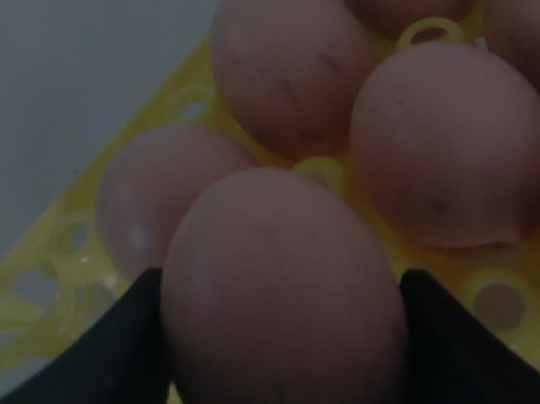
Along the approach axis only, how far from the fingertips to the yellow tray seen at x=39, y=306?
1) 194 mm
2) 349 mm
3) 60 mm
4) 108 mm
3
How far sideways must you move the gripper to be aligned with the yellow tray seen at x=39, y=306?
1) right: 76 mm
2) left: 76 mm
2
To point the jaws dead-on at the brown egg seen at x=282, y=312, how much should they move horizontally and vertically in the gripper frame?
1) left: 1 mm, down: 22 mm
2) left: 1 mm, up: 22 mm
2
